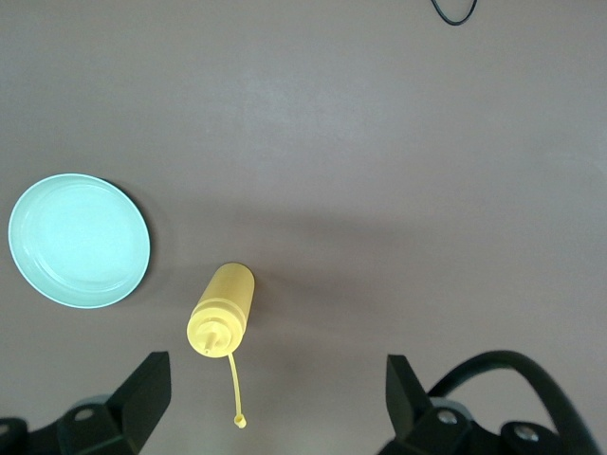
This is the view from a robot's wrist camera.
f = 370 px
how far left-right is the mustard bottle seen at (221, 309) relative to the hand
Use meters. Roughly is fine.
Left: 0.08 m.
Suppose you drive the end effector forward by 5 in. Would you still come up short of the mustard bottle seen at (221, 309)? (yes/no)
Yes.
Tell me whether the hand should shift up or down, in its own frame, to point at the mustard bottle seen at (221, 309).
Down.
